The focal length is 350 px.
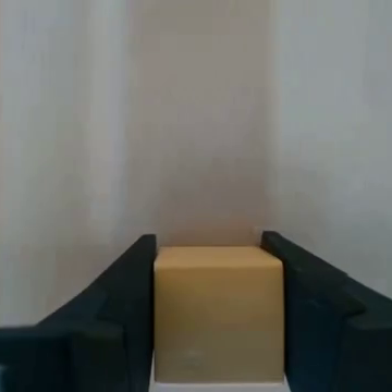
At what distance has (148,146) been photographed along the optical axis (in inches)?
4.45

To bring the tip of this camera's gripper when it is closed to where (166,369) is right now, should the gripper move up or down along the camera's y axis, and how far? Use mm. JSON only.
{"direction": "down", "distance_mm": 21}

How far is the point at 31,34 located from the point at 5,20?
10 millimetres

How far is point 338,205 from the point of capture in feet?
0.362

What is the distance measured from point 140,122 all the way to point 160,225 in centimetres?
3.3

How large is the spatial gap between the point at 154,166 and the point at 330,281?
62mm

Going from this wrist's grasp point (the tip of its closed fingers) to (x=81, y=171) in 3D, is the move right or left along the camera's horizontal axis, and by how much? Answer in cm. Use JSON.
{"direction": "left", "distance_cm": 4.2}

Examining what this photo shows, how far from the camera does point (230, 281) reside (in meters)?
0.080

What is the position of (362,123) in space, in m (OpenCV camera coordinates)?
(0.051, -0.022, 0.111)

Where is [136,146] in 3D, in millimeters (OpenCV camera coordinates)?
(-19, -16, 113)

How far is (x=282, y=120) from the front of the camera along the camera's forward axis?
0.367 ft

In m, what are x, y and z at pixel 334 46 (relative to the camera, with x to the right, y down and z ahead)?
(0.043, -0.047, 0.112)

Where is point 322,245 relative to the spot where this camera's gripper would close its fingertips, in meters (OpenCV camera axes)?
(0.033, -0.003, 0.001)

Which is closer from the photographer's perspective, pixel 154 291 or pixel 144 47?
pixel 154 291

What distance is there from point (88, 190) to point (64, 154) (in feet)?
0.046

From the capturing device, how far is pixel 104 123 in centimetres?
11.4

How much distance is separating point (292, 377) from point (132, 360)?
0.129ft

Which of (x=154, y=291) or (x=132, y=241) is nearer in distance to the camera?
(x=154, y=291)

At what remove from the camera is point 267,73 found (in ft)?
0.368

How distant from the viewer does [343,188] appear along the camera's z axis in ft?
0.363

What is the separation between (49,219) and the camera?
0.114 meters

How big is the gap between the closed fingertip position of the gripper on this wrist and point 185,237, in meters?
0.010

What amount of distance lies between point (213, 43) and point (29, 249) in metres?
0.090

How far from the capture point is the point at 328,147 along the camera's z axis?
11.1 cm
